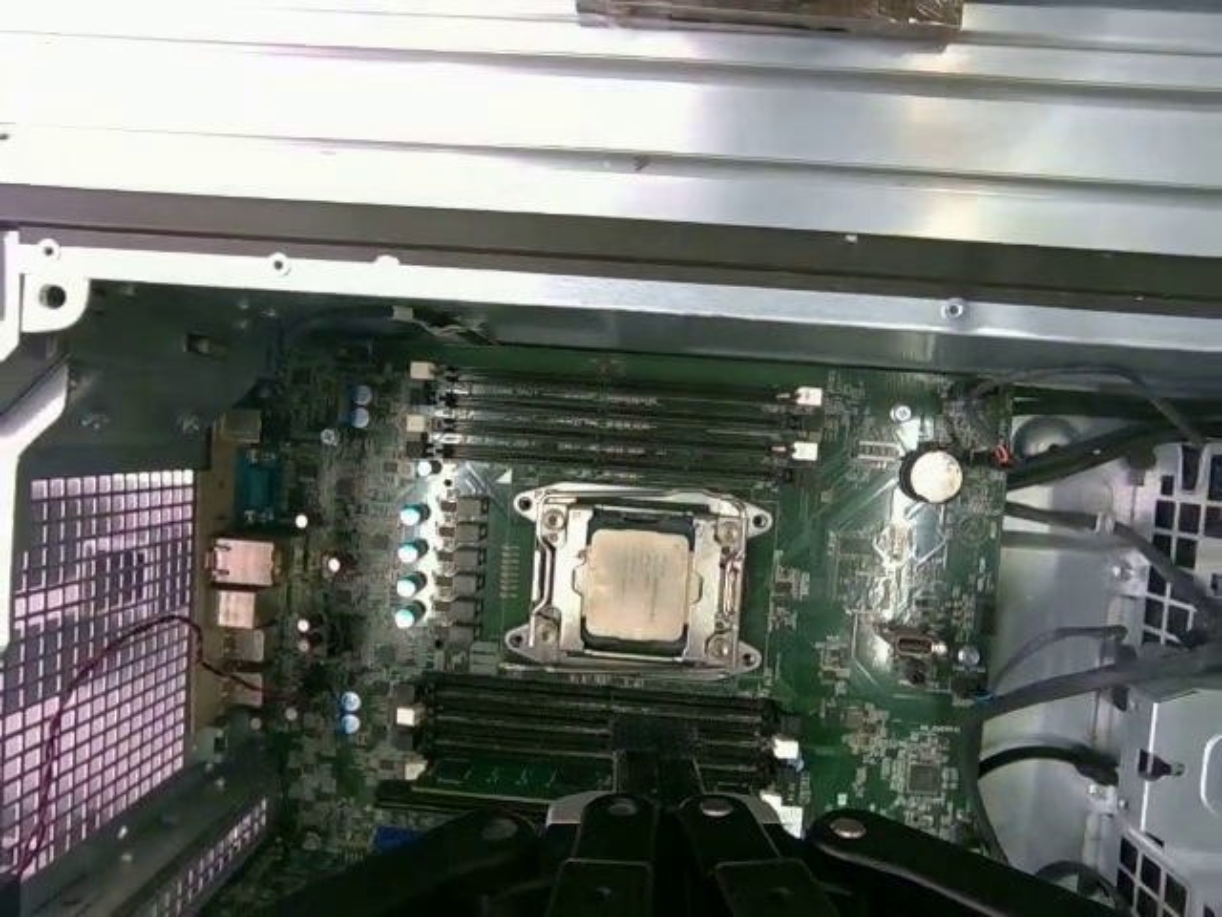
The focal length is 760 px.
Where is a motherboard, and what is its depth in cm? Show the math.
Position in the image: (516, 568)
Edge pixels: (218, 624), (990, 619)
Size in the image = √((990 − 218)² + (624 − 619)²) = 772 px
Real size ≈ 30.4 cm
Distance from the camera = focal length × real size ÷ size in the image = 760 × 30.4 ÷ 772 = 29.9 cm
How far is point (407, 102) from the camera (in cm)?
15.7
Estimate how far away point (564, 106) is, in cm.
15.5
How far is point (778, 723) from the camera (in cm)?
29.5
